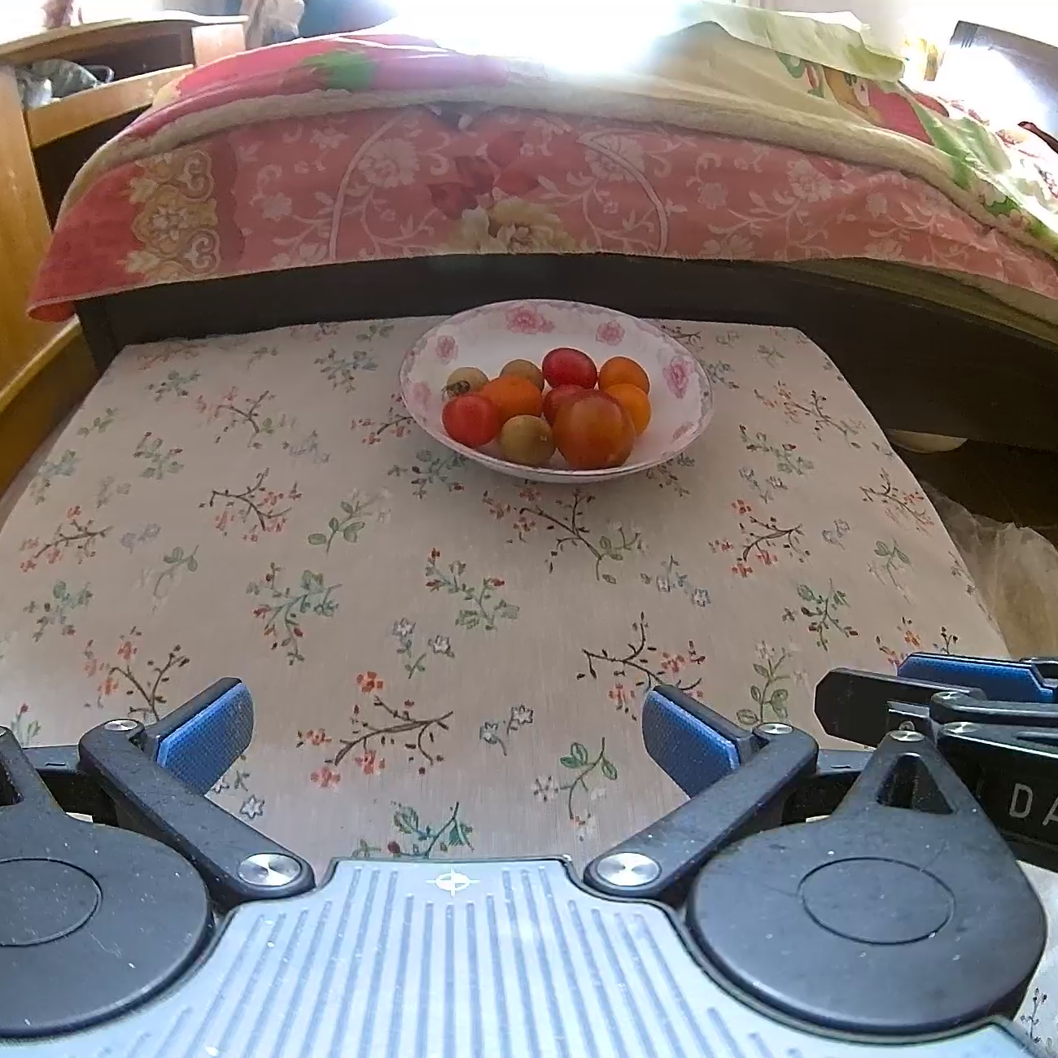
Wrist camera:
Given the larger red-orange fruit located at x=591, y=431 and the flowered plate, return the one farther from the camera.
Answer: flowered plate
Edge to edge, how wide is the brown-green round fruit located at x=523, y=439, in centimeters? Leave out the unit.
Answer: 2.7
